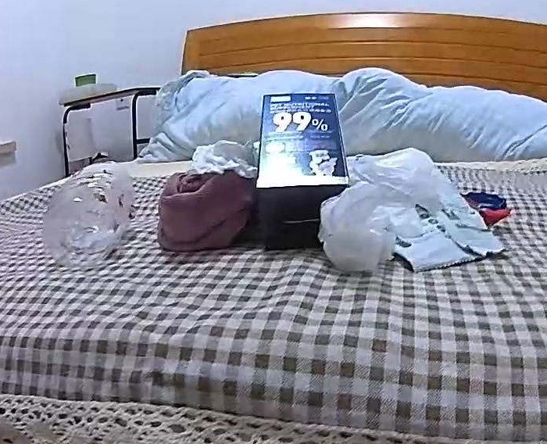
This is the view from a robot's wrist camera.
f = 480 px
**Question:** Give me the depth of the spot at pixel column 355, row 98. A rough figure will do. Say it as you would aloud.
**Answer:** one thousand one hundred forty-one millimetres

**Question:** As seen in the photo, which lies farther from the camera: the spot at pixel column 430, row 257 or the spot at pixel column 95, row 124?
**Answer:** the spot at pixel column 95, row 124

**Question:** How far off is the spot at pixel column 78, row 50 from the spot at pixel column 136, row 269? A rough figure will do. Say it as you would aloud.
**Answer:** two thousand two hundred seventeen millimetres

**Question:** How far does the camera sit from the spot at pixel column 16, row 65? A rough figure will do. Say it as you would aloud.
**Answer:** one thousand eight hundred twenty-six millimetres

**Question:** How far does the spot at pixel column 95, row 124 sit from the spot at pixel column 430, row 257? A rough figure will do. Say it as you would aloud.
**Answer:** two thousand one hundred fifty-seven millimetres

